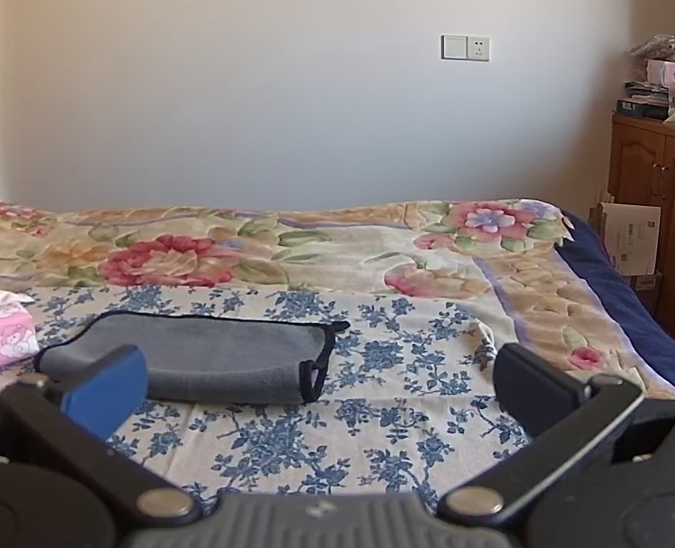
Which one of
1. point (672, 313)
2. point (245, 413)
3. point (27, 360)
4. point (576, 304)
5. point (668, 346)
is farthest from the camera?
point (672, 313)

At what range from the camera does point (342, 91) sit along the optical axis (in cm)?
172.1

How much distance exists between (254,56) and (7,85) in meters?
1.06

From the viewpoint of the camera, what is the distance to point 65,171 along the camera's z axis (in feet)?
6.10

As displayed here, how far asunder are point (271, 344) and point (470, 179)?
140.9 centimetres

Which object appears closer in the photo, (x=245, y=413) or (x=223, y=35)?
(x=245, y=413)

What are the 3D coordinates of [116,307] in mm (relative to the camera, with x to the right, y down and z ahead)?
(-298, 49, 672)

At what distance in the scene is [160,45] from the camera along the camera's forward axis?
1679mm

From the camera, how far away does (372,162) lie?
1.80 m

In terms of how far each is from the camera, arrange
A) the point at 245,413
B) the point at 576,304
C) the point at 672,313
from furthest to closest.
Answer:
the point at 672,313
the point at 576,304
the point at 245,413

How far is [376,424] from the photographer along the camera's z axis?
44.4cm

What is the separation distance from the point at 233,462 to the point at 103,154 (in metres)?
1.76

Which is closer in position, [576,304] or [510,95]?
[576,304]

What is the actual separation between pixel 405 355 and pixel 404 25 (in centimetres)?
141.5

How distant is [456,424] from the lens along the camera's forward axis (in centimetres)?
44.1

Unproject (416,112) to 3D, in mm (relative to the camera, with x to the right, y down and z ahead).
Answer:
(272, -550, 1732)

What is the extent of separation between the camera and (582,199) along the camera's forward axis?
1.80m

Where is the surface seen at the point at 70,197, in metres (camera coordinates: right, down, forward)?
(-1.066, -0.288, 1.899)

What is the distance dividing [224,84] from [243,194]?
402mm

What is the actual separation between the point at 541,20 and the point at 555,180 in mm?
582

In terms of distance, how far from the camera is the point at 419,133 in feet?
5.77

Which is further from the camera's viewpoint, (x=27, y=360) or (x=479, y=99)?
(x=479, y=99)

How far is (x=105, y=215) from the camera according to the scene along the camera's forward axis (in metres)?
1.13
